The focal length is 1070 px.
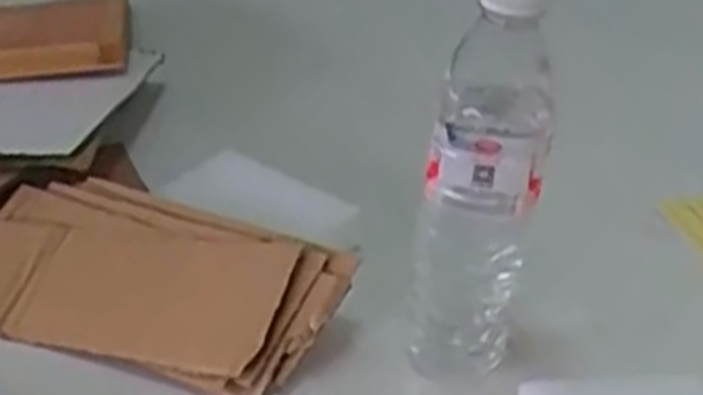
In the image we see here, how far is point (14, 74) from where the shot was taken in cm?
80.9

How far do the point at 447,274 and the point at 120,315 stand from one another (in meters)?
0.203

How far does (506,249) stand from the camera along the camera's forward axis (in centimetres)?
56.9

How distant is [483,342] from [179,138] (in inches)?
17.54

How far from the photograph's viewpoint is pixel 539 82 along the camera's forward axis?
0.530 m

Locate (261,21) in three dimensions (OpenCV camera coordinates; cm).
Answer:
(-10.2, -20.0, 121.4)

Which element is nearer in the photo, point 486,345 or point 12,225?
point 486,345

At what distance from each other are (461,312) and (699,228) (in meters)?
0.226

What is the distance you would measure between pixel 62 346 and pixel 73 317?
31 millimetres

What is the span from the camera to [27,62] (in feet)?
2.588

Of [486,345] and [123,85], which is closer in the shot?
[486,345]

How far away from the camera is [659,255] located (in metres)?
0.680

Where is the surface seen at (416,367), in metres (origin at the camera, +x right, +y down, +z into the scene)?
(0.036, 0.094, 0.586)

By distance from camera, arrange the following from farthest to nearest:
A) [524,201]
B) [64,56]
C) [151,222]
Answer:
[64,56], [151,222], [524,201]

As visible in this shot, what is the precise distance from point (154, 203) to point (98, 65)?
0.182 metres

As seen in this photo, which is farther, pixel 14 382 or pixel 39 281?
pixel 39 281

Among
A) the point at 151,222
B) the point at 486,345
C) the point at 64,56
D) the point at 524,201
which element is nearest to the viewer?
the point at 524,201

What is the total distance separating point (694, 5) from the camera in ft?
3.821

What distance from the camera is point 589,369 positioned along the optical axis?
0.543 m

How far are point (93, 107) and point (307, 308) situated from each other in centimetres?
30.6

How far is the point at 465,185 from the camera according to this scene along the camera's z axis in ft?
1.780

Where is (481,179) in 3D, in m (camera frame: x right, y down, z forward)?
(0.064, -0.009, 0.522)

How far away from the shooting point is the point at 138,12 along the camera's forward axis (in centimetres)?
97.4
